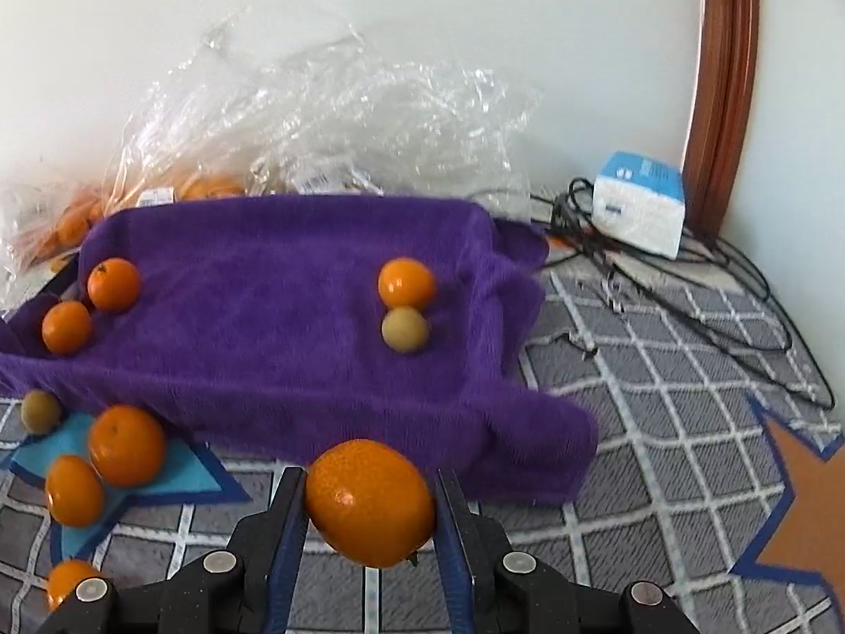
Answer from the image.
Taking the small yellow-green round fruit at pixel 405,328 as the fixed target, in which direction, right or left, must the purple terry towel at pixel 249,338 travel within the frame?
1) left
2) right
2
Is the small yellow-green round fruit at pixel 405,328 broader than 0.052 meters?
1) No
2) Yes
1
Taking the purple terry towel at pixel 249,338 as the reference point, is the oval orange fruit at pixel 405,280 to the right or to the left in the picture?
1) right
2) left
1
